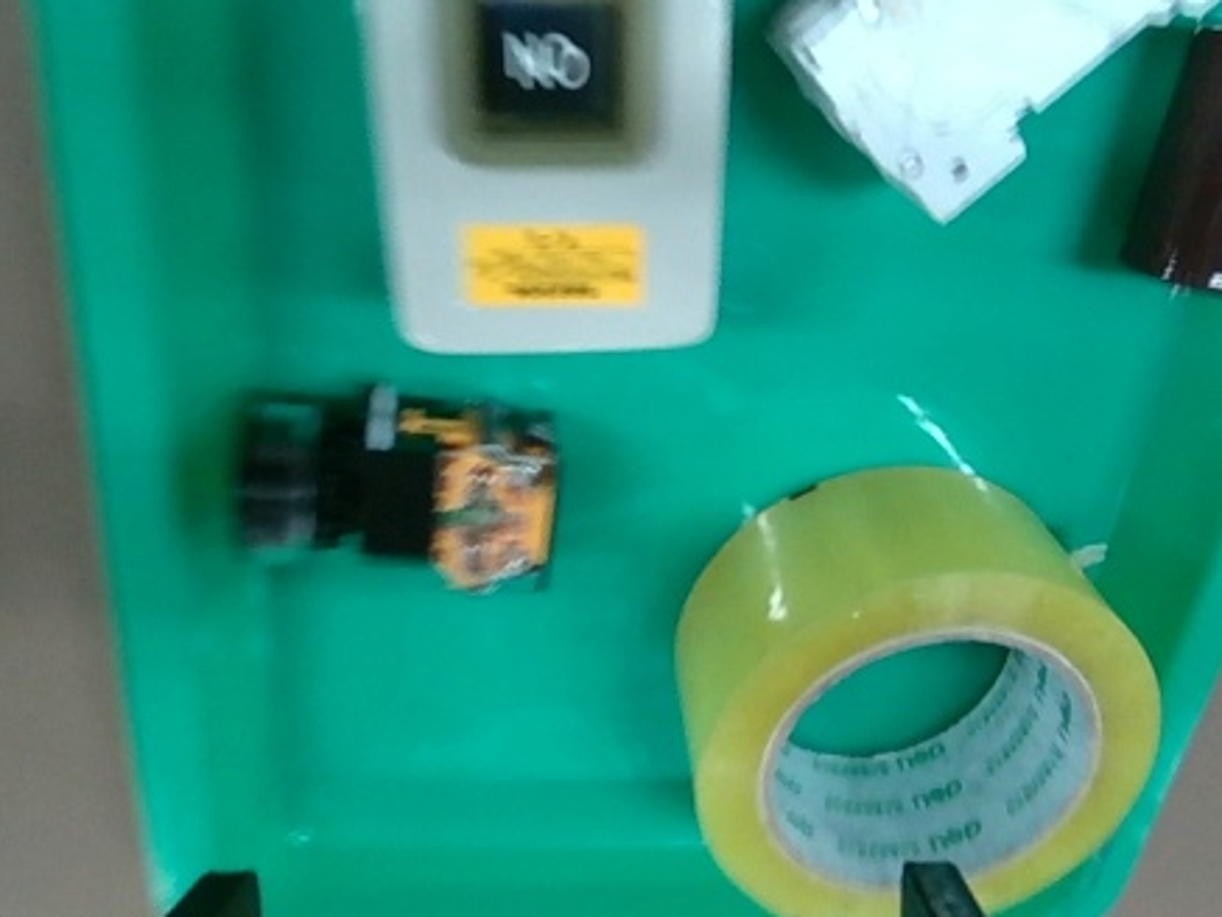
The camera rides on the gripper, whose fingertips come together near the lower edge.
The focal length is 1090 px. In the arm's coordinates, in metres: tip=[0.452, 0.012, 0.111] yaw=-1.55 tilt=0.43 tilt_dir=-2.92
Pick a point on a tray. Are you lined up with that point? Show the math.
Tray: pixel (451, 775)
Where the gripper would land: (566, 508)
Gap right in the picture ≈ -0.037 m
Gap up in the picture ≈ -0.081 m
Picture right, in the arm's axes = (cos(yaw), sin(yaw)) = (cos(-1.55), sin(-1.55)) = (0.021, -1.000)
Picture up, in the arm's axes = (-sin(yaw), cos(yaw)) = (1.000, 0.021)
Move = gap right · picture right + gap up · picture up = -0.037 · (0.021, -1.000) + (-0.081) · (1.000, 0.021) = (-0.082, 0.035) m
Target = tip + move = (0.452, 0.012) + (-0.082, 0.035) = (0.370, 0.047) m
Length of the move = √((-0.082)² + 0.035²) = 0.089 m
Lined up (within 0.02 m)? 0.089 ≥ 0.02, so no
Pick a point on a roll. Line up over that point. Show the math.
Roll: pixel (885, 563)
Where the gripper would land: (566, 508)
Gap right in the picture ≈ 0.069 m
Gap up in the picture ≈ 0.002 m
Picture right, in the arm's axes = (cos(yaw), sin(yaw)) = (cos(-1.55), sin(-1.55)) = (0.021, -1.000)
Picture up, in the arm's axes = (-sin(yaw), cos(yaw)) = (1.000, 0.021)
Move = gap right · picture right + gap up · picture up = 0.069 · (0.021, -1.000) + 0.002 · (1.000, 0.021) = (0.003, -0.069) m
Target = tip + move = (0.452, 0.012) + (0.003, -0.069) = (0.455, -0.057) m
Length of the move = √(0.003² + (-0.069)²) = 0.069 m
Lined up already (within 0.02 m)? 0.069 ≥ 0.02, so no
